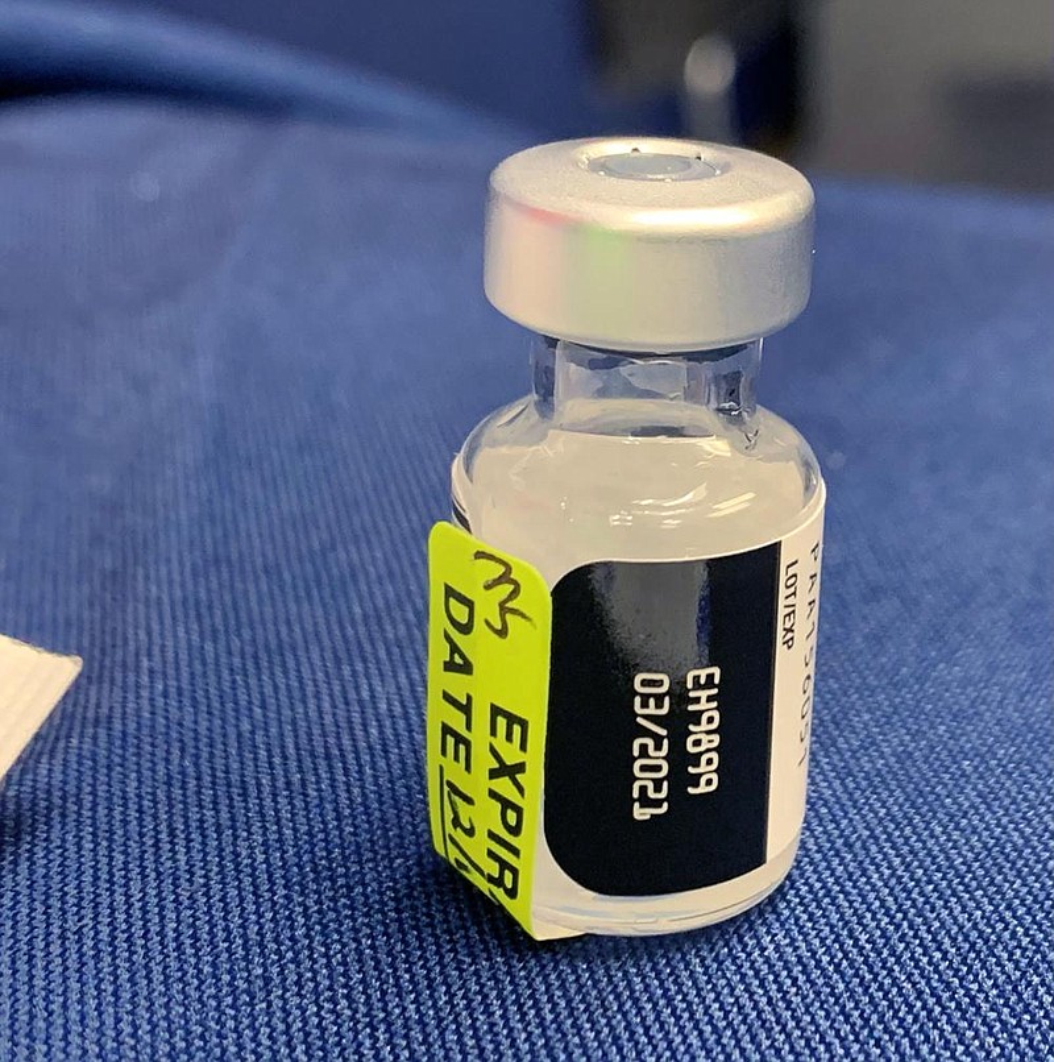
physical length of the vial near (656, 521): 3.5 centimeters
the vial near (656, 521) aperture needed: 1.6 centimeters
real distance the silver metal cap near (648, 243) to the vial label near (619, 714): 2.1 centimeters
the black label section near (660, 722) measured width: 1.0 centimeters
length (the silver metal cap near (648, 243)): 1.3 centimeters
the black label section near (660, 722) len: 1.5 centimeters
